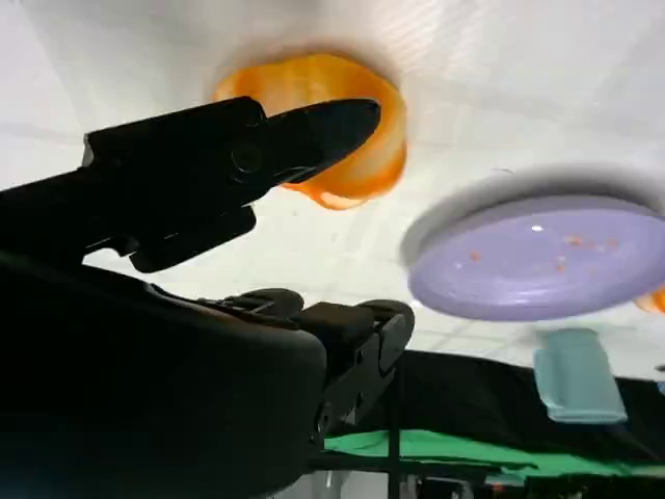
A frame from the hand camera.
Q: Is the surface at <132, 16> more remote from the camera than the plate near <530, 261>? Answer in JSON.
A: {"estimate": false}
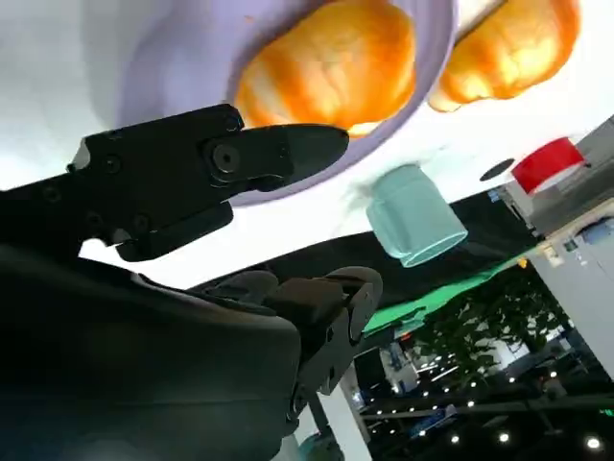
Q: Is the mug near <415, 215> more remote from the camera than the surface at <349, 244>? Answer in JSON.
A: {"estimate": false}
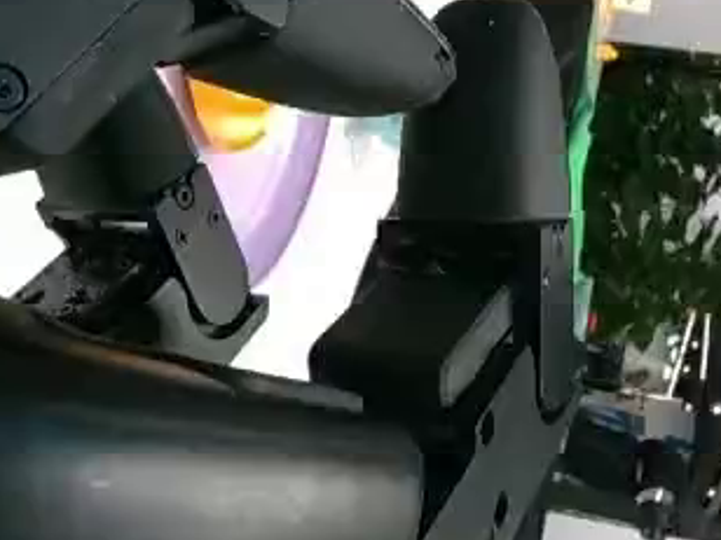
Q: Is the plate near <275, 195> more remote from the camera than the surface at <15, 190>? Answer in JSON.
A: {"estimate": true}
